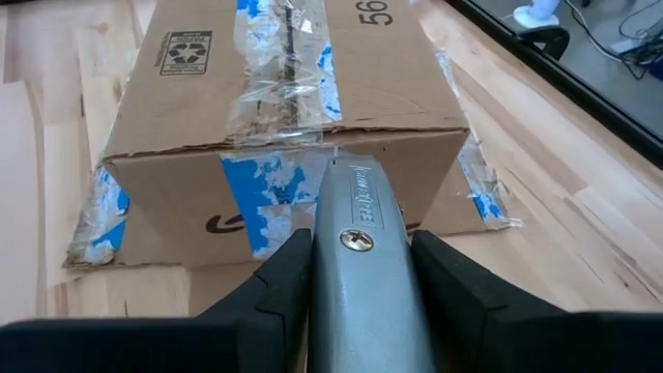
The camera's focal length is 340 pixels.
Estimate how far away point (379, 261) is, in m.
0.08
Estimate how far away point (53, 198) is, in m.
0.33
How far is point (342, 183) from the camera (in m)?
0.11
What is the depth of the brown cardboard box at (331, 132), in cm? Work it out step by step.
Real size ≈ 20.6 cm
Endpoints: (112, 132), (467, 132)
Size in the image = 467 − 112 = 355 px
Distance = focal length × real size / size in the image = 340 × 20.6 / 355 = 19.7 cm
